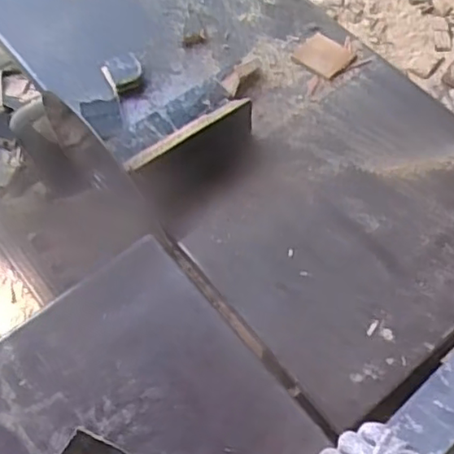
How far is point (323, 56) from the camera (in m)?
0.837
